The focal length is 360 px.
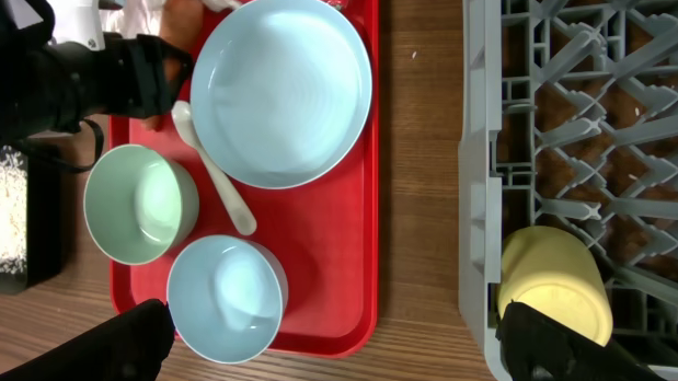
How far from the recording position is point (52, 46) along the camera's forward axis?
255mm

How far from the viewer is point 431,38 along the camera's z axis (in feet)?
1.062

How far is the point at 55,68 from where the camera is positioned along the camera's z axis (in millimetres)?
246

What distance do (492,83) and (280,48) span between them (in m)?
0.217

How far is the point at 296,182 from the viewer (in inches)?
13.40

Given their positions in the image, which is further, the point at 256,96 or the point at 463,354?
the point at 256,96

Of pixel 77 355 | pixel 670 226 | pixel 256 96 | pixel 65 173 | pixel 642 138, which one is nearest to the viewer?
pixel 77 355

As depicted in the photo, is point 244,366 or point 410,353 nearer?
point 410,353

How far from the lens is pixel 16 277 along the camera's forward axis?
1.429 ft

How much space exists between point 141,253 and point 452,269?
31.4cm

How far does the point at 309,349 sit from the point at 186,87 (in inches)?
11.88

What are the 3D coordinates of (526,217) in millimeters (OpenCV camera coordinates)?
(159, 23, 302)

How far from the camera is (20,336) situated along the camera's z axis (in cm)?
44.7

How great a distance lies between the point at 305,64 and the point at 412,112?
0.115m

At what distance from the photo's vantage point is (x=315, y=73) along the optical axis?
0.346 m

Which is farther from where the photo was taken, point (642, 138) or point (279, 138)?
point (279, 138)

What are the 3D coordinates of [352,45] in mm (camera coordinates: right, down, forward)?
(12, -134, 328)

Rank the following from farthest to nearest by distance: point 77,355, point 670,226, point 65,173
point 65,173, point 670,226, point 77,355

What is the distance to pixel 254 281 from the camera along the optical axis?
36.5 cm

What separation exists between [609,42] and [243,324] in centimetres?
41.2

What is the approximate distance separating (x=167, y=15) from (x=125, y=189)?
19.0cm

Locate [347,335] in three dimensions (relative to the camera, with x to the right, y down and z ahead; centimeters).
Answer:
(0.8, 14.1, 34.4)

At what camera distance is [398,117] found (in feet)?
1.090
